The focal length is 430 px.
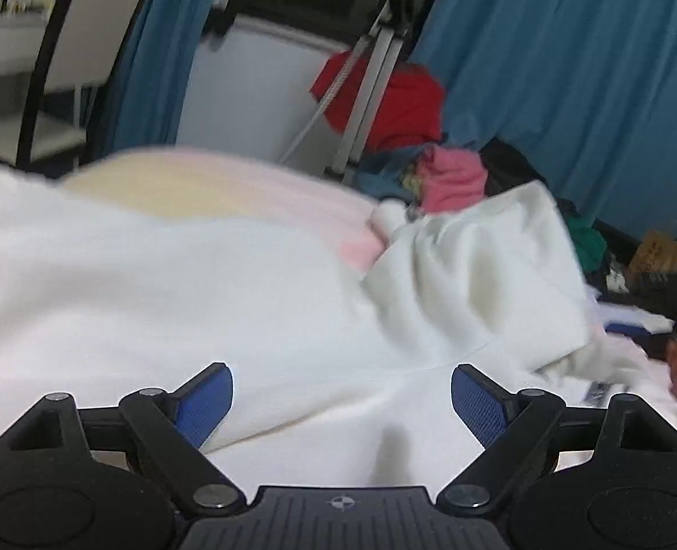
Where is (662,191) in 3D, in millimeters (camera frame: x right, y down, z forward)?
(1451, -371, 1496)

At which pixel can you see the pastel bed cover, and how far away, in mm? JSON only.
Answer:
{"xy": [201, 189], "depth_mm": 478}

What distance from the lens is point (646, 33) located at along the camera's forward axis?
4.042 ft

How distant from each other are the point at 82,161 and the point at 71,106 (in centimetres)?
43.3

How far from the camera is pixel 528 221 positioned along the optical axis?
1.677 feet

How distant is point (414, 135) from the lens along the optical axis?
1276 mm

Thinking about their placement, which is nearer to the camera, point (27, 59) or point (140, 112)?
point (27, 59)

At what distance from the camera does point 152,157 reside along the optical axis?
53.2 centimetres

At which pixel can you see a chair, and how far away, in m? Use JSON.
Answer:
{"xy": [74, 56], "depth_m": 0.918}

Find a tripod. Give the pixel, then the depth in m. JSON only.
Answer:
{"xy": [374, 56], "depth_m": 1.013}

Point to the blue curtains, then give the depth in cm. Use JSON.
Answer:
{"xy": [599, 56], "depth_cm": 133.9}

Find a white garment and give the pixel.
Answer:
(120,281)

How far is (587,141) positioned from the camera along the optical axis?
146.6 centimetres

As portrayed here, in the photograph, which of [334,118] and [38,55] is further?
[334,118]

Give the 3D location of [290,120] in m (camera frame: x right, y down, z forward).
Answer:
(-0.195, -0.629, 1.667)

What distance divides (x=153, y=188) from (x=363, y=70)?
3.209ft

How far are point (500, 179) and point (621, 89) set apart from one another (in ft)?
2.45

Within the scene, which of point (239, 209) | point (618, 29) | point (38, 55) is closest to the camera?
point (239, 209)

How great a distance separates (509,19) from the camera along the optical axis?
132.7 cm

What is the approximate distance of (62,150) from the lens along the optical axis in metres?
1.11

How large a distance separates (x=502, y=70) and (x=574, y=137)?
1.335ft

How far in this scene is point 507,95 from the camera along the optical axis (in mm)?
1458
